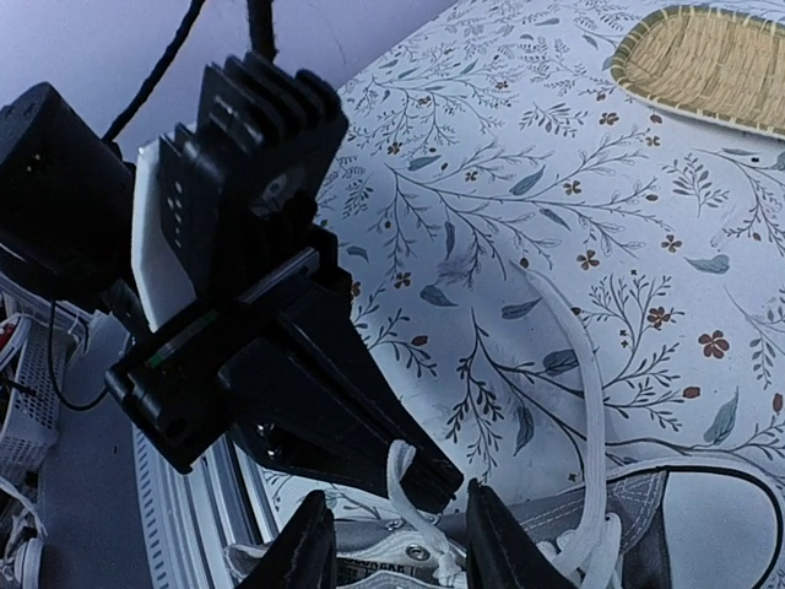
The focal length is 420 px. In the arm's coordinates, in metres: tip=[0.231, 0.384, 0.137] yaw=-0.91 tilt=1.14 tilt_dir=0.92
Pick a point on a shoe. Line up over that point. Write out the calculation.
Shoe: at (682, 522)
Where the gripper would land: (520, 523)
Offset right in the picture ≈ 0.073 m
Offset up in the picture ≈ -0.016 m
Picture right, in the arm's axes = (cos(yaw), sin(yaw)) = (cos(-0.91), sin(-0.91)) = (0.614, -0.790)
Picture up, in the arm's axes = (-sin(yaw), cos(yaw)) = (0.790, 0.614)
Move = offset right × picture right + offset up × picture up = 0.073 × (0.614, -0.790) + (-0.016) × (0.790, 0.614) = (0.032, -0.067) m
Target = tip + move = (0.231, 0.384) + (0.032, -0.067) = (0.263, 0.317) m
Distance to move = √(0.032² + (-0.067)²) = 0.074 m
Lined up before the move (within 0.02 m)? 0.074 ≥ 0.02, so no
